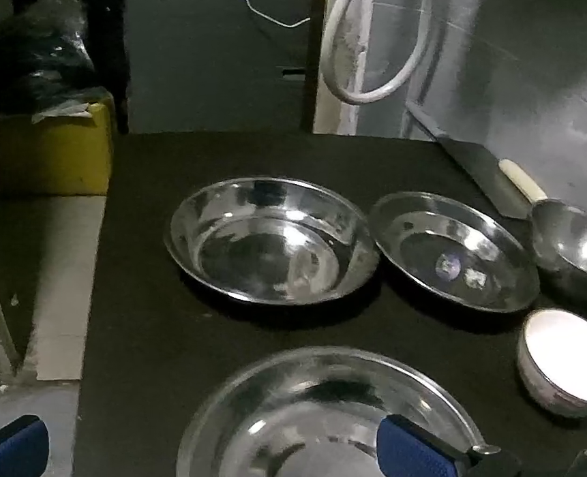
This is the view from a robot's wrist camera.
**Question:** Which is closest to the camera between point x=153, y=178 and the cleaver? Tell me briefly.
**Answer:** Point x=153, y=178, it seems.

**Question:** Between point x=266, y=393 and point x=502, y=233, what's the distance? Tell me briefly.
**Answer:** My estimate is 0.30 metres.

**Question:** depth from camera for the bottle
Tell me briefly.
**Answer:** I can't spot any bottle.

